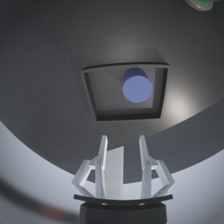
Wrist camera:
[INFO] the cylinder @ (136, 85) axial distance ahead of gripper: 8.2 cm
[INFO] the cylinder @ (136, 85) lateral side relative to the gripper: Right
